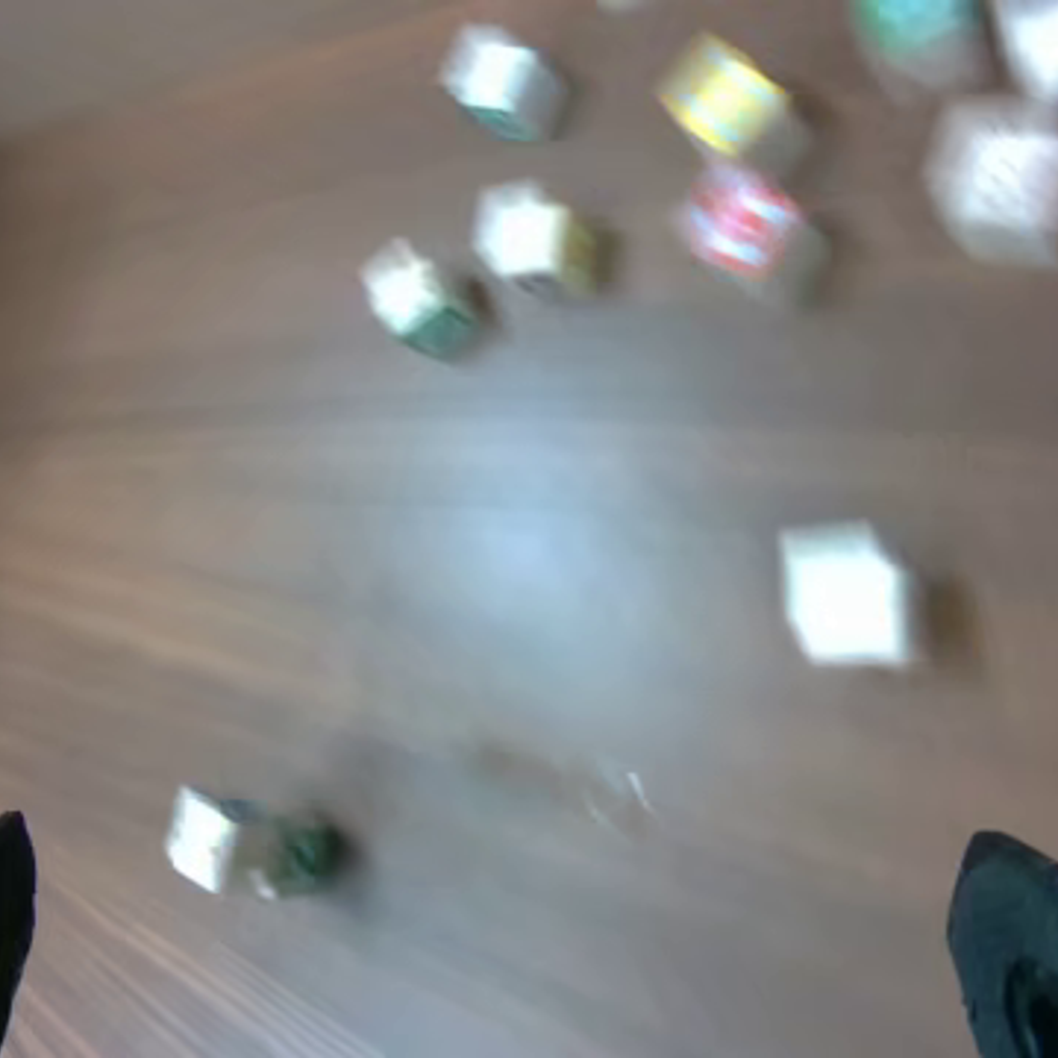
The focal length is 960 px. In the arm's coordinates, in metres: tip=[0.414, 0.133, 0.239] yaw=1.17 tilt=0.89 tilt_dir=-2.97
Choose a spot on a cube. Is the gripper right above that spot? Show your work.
Cube: pixel (1009, 166)
Going straight down, the gripper lands at: (940, 828)
Error right in the image ≈ 0.049 m
Error up in the image ≈ 0.199 m
Image right, in the arm's axes = (cos(yaw), sin(yaw)) = (cos(1.17), sin(1.17)) = (0.390, 0.921)
Image up, in the arm's axes = (-sin(yaw), cos(yaw)) = (-0.921, 0.390)
Move = error right · image right + error up · image up = 0.049 · (0.390, 0.921) + 0.199 · (-0.921, 0.390) = (-0.164, 0.123) m
New position = tip + move = (0.414, 0.133) + (-0.164, 0.123) = (0.250, 0.256) m
Distance to move = √((-0.164)² + 0.123²) = 0.205 m
Lined up (within 0.02 m)? 0.205 ≥ 0.02, so no
